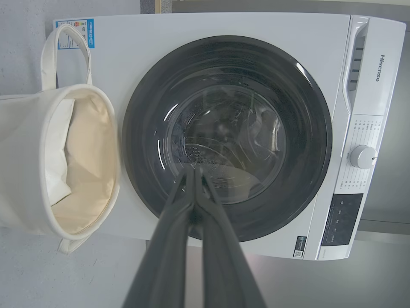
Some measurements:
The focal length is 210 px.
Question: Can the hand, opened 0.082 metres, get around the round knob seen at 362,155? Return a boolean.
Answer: True

